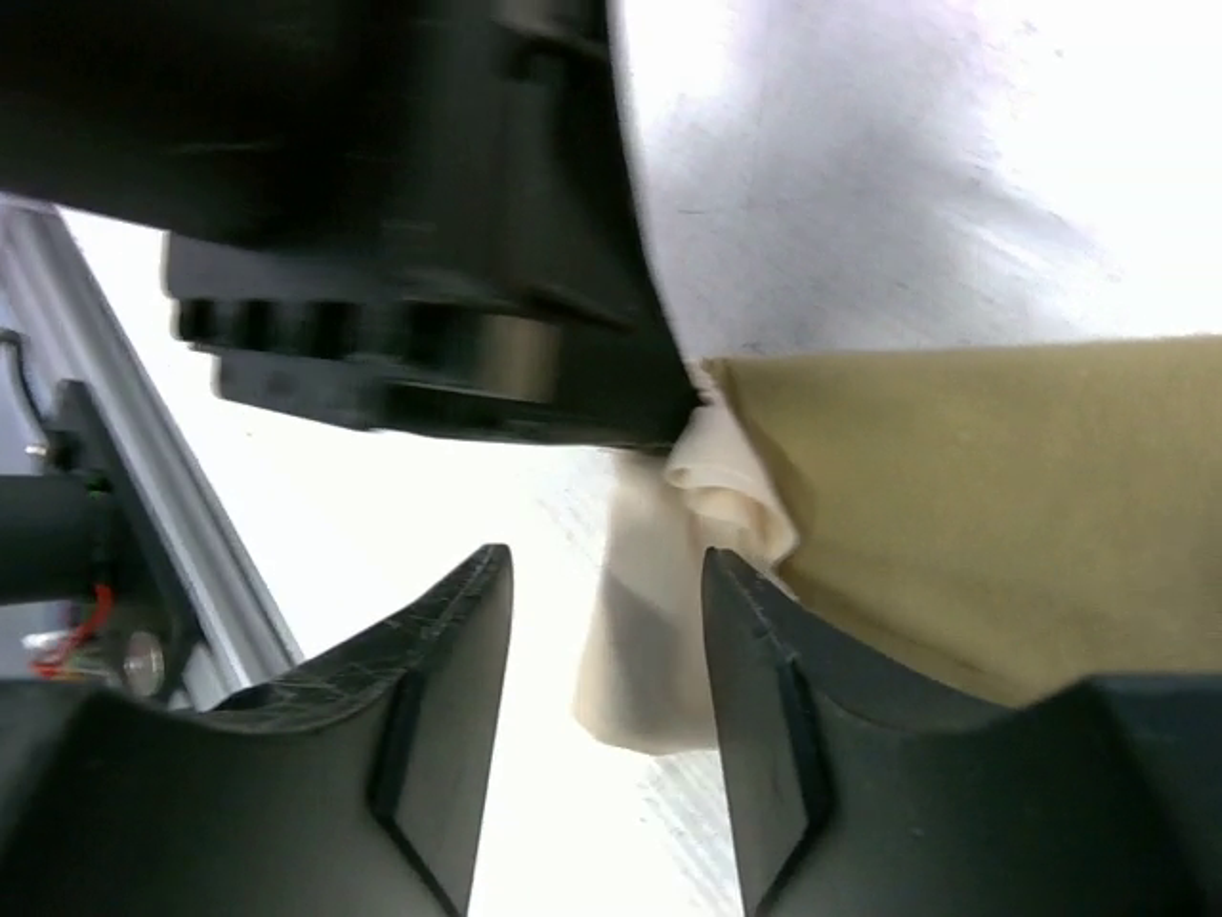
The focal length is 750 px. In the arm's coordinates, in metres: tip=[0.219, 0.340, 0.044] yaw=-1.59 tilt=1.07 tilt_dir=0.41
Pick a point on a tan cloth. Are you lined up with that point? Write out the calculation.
Tan cloth: at (1007, 511)
Going straight down, the gripper lands at: (655, 545)
Error right in the picture ≈ 0.068 m
Error up in the picture ≈ 0.008 m
Picture right, in the arm's axes = (cos(yaw), sin(yaw)) = (cos(-1.59), sin(-1.59)) = (-0.019, -1.000)
Picture up, in the arm's axes = (-sin(yaw), cos(yaw)) = (1.000, -0.019)
Move = error right * picture right + error up * picture up = 0.068 * (-0.019, -1.000) + 0.008 * (1.000, -0.019) = (0.007, -0.068) m
Goal = tip + move = (0.219, 0.340) + (0.007, -0.068) = (0.226, 0.272) m
Length of the move = sqrt(0.007^2 + (-0.068)^2) = 0.068 m
Lined up (within 0.02 m)? 0.068 >= 0.02, so no
